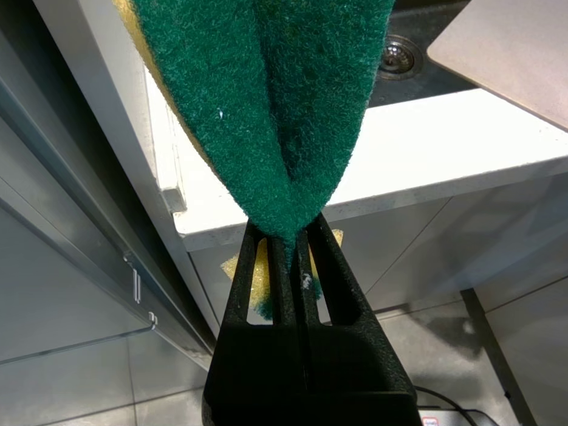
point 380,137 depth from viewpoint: 40.5 centimeters
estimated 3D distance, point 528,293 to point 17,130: 103.1 centimeters
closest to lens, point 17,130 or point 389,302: Point 17,130
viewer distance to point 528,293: 92.6 centimeters
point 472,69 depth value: 44.5 centimeters
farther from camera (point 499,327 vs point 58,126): Point 499,327
